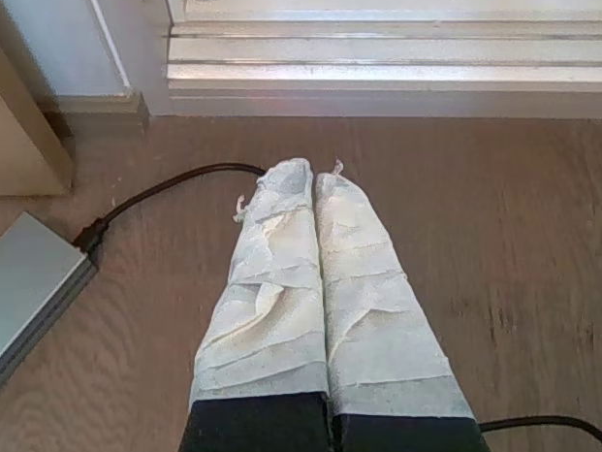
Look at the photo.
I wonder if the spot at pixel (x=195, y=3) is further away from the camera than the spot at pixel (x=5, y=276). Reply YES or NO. YES.
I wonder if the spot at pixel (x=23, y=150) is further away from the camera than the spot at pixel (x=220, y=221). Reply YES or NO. NO.
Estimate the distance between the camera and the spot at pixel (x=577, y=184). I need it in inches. That's 32.4 inches.
